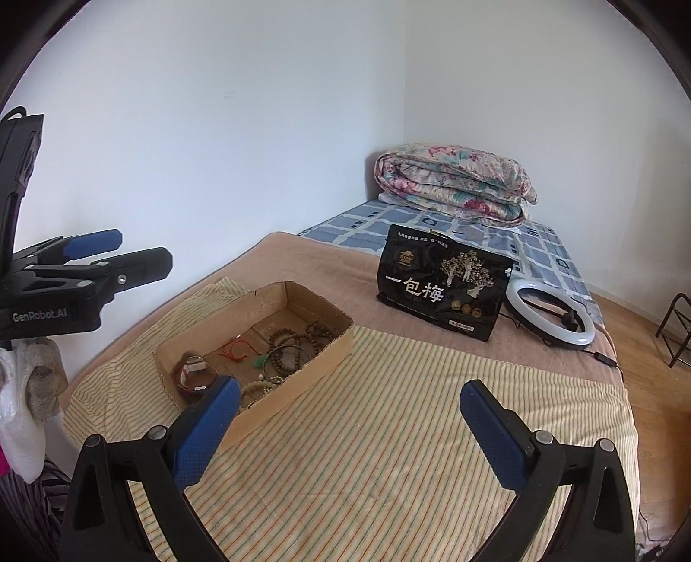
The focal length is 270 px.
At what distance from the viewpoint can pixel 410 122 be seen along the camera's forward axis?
1339 millimetres

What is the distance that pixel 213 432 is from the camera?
8.0cm

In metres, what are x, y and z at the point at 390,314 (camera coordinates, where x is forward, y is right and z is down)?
(0.492, 0.081, 0.025)

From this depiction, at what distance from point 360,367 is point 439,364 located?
0.121 meters

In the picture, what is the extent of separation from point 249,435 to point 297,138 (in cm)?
79.1

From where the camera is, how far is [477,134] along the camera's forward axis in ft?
3.910

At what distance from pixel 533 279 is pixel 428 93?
1285 millimetres

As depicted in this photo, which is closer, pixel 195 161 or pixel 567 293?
pixel 195 161

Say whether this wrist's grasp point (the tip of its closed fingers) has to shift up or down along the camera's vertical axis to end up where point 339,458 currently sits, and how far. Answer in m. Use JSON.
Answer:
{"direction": "down", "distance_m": 0.143}

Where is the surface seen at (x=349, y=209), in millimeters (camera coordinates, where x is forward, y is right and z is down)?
(1138, 10, -407)

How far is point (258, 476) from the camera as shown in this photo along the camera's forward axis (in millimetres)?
240

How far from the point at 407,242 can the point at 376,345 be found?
0.634ft

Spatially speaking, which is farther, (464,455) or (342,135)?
(342,135)

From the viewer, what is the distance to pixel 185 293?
1.721ft

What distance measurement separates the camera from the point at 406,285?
0.479 metres

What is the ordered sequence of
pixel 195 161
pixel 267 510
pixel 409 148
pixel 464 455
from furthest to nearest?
pixel 409 148, pixel 195 161, pixel 464 455, pixel 267 510

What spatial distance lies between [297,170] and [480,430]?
0.849 meters

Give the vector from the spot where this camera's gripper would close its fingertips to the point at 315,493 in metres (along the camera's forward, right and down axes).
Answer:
(0.098, -0.035, 0.168)

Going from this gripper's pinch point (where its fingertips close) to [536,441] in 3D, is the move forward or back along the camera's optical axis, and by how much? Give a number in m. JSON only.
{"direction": "back", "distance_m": 0.070}

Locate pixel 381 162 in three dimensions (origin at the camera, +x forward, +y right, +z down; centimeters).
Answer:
(108.1, 15.3, -62.1)

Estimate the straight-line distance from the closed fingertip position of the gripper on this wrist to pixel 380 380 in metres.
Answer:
0.248

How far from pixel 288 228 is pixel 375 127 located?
0.734 metres

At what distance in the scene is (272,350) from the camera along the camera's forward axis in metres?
0.386

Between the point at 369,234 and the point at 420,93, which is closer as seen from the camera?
the point at 369,234

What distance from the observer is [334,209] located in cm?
102.4

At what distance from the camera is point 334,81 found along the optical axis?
72.6cm

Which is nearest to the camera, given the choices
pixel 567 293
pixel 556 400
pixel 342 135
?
pixel 556 400
